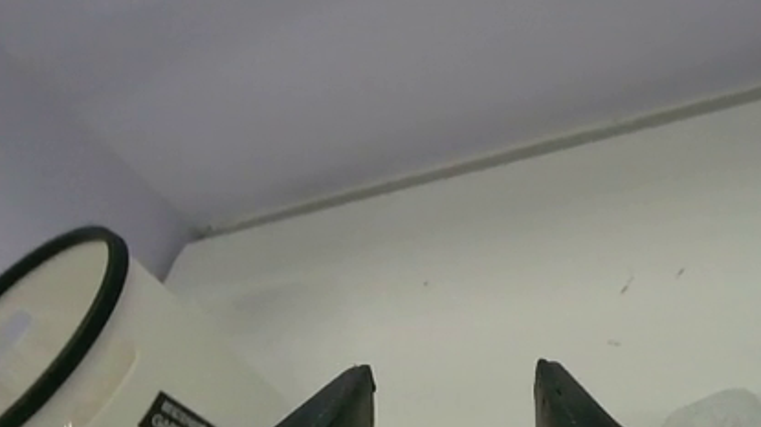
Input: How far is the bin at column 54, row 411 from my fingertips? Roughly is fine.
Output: approx. 36 cm
